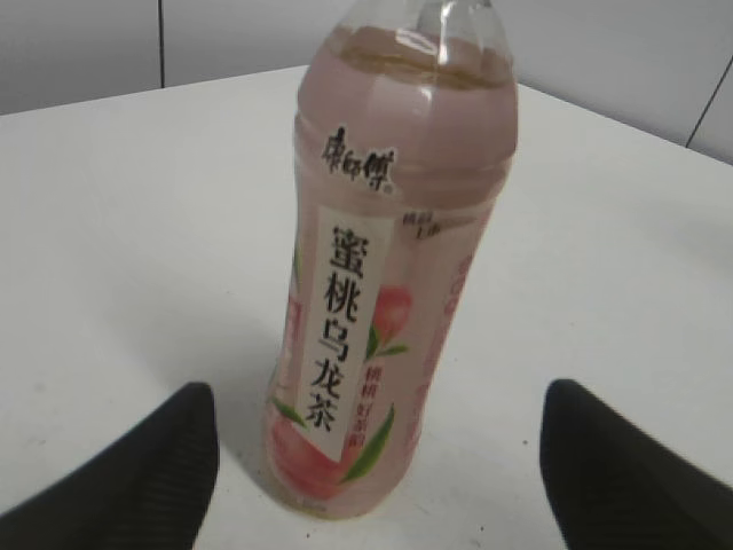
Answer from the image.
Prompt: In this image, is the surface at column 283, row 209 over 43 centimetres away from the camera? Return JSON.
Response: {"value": false}

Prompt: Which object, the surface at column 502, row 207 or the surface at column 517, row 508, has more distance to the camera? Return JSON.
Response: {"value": "surface at column 502, row 207"}

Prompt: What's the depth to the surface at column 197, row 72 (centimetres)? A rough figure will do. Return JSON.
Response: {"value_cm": 58}

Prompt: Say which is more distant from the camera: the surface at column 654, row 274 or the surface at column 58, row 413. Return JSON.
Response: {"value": "surface at column 654, row 274"}

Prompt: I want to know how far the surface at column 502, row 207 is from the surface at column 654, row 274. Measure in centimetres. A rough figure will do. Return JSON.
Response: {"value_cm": 10}

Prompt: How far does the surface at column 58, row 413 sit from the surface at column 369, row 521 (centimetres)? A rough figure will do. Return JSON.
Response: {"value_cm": 11}

